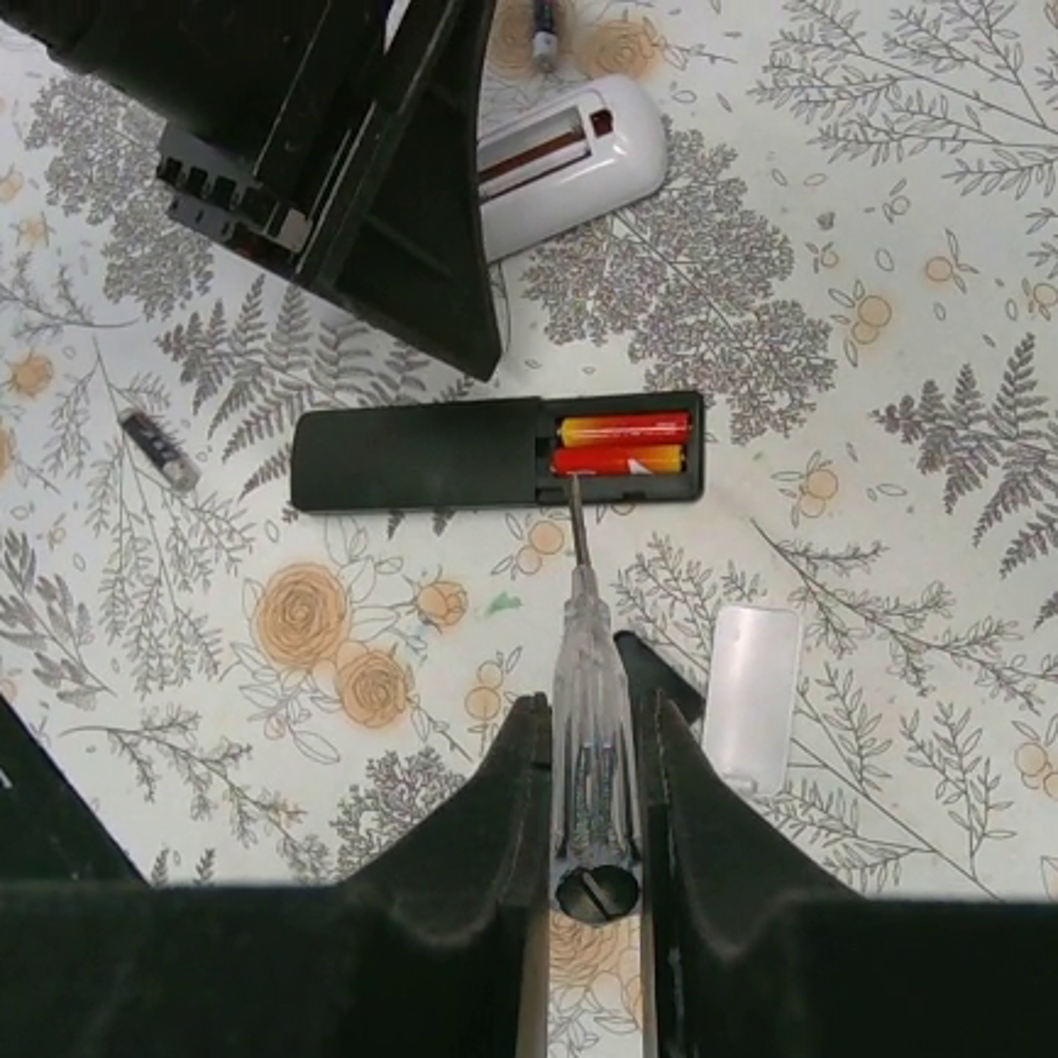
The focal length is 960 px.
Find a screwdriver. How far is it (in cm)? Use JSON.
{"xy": [594, 868], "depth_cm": 11.2}
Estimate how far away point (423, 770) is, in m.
0.333
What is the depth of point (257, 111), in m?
0.235
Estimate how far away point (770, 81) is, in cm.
33.4
